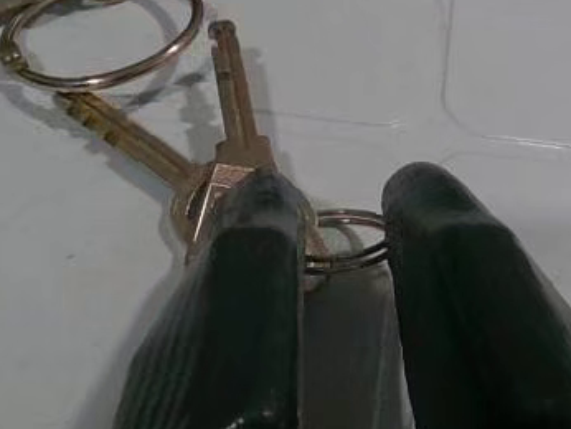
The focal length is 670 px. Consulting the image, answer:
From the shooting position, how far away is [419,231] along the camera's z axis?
8.3 cm

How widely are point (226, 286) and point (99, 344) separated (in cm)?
3.6

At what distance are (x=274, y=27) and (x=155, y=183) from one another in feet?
0.168

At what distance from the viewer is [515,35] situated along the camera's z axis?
158 mm

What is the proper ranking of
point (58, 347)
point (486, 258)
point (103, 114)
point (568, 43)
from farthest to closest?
point (568, 43), point (103, 114), point (58, 347), point (486, 258)

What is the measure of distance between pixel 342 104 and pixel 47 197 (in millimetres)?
59

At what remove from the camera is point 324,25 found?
0.150 m

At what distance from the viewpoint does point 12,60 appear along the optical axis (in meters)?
0.131

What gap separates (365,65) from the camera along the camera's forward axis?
0.144 metres

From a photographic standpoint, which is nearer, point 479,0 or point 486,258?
point 486,258

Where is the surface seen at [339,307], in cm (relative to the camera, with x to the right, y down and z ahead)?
(0.8, 1.5, 10.9)

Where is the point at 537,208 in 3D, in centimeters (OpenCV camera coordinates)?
(4.6, -0.1, 12.4)

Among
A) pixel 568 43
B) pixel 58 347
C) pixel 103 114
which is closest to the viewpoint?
pixel 58 347

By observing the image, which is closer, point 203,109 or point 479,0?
point 203,109

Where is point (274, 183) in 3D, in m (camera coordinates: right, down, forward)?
(-0.002, -0.005, 0.107)

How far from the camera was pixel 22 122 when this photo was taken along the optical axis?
12.3cm

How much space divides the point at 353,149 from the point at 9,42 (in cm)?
7.3

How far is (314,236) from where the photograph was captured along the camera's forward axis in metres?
0.126

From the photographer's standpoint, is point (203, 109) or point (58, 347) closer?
point (58, 347)

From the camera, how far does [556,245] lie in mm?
119

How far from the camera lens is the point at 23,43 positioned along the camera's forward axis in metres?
0.136

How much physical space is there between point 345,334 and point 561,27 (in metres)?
0.105
